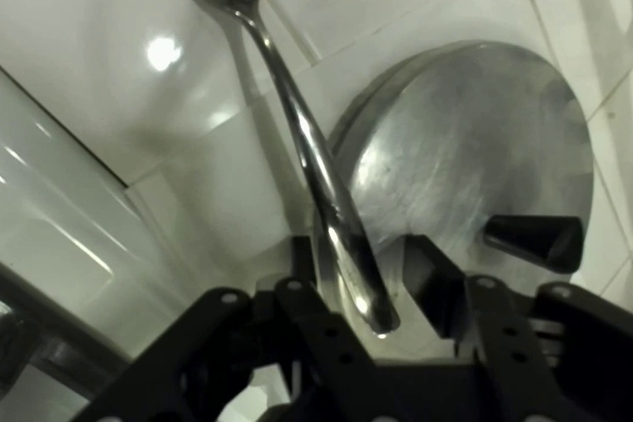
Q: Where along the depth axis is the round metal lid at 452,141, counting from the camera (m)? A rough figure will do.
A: Estimated at 0.17 meters.
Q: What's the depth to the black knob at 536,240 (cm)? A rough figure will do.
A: Roughly 17 centimeters.
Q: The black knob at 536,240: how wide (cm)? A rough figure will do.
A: My estimate is 2 centimeters.
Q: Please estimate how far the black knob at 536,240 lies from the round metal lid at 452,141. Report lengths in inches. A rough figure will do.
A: About 2 inches, straight-line.
